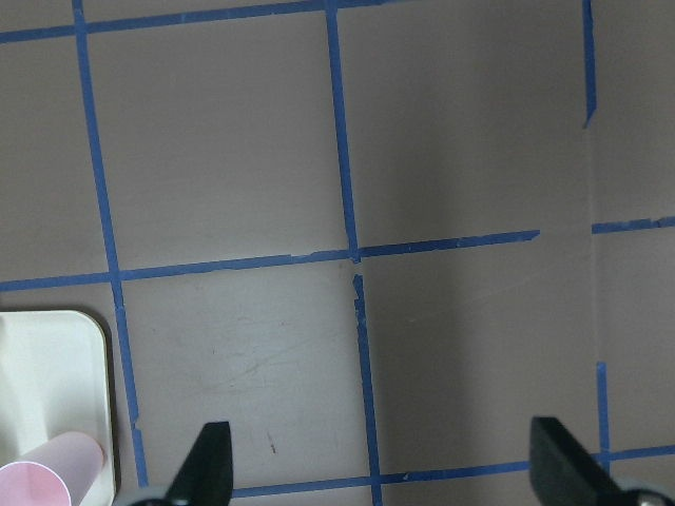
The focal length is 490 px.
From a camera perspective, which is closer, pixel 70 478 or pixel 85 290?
pixel 70 478

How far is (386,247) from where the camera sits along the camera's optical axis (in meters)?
0.49

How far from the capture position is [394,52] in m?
0.47

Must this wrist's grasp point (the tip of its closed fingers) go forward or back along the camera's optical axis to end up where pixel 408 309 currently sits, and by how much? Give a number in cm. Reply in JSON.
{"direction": "forward", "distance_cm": 33.5}

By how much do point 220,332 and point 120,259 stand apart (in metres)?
0.12

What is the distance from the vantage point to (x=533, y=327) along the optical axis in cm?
49.7

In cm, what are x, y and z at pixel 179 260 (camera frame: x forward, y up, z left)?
(48.9, -0.6, 16.0)

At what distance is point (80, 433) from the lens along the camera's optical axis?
497 millimetres

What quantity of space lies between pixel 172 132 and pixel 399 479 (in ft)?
1.38

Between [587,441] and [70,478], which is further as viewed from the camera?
[587,441]

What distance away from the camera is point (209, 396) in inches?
19.78

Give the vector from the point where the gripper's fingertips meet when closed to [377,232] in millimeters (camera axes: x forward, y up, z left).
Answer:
(327, 80, -24)

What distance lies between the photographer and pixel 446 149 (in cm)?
48.0

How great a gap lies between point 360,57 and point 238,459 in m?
0.42

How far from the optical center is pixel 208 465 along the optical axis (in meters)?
0.12

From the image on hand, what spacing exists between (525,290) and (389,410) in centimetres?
18.5

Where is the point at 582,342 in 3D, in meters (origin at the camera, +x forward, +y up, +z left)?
(0.499, -0.089, -0.247)

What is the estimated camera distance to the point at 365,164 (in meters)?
0.48

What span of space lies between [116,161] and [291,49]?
20.3 centimetres

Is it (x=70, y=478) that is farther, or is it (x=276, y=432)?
(x=276, y=432)

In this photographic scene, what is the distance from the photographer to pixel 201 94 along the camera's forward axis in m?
0.47

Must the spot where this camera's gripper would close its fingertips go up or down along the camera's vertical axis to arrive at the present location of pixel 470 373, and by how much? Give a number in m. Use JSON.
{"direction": "down", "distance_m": 0.064}

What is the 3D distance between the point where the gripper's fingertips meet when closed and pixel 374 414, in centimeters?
36.2

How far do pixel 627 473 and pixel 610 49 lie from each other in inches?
17.08

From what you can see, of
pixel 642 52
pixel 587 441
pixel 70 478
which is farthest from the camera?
pixel 587 441

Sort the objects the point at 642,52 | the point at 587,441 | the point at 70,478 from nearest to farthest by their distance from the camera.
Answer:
the point at 70,478
the point at 642,52
the point at 587,441

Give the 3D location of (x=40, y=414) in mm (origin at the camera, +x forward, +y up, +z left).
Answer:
(498, -163, 307)
